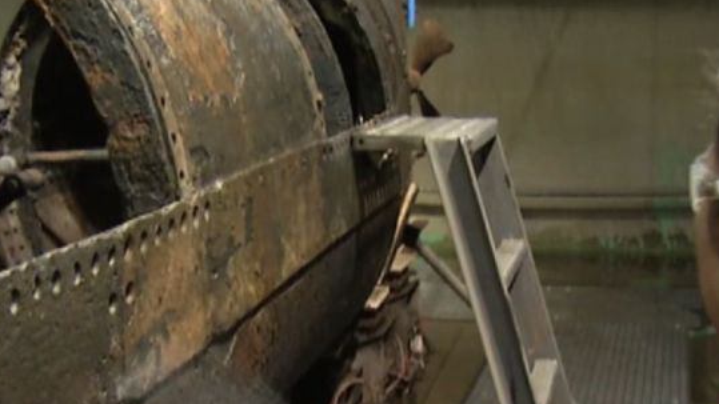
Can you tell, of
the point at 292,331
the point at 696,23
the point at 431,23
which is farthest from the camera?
the point at 696,23

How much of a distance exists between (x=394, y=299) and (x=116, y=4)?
2.37 m

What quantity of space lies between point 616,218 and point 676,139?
0.58 metres

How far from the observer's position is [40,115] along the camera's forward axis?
9.63 ft

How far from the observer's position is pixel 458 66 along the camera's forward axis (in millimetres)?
7306

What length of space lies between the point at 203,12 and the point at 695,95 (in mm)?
5213

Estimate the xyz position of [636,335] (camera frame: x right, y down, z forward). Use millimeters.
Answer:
(1277, 615, 5501)

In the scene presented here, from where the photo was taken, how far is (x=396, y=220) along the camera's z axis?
371cm

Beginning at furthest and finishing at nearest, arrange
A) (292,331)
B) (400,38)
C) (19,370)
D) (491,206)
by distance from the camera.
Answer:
(400,38)
(491,206)
(292,331)
(19,370)

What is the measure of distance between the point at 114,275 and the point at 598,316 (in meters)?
4.76

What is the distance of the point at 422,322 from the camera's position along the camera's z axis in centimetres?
611

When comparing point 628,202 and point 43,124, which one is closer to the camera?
point 43,124

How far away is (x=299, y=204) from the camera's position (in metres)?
2.46

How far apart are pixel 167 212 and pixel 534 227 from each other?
5762 millimetres

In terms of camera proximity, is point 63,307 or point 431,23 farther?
point 431,23

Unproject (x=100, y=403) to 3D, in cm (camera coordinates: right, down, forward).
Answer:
(-34, 26, 154)

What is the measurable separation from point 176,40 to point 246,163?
28cm

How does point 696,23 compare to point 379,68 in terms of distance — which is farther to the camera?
point 696,23

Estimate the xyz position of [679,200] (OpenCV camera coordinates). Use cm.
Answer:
(190, -1, 714)

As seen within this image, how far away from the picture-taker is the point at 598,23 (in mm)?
7070

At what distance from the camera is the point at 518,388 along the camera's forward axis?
268cm

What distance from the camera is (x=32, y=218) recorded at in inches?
112

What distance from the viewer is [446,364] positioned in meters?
5.42
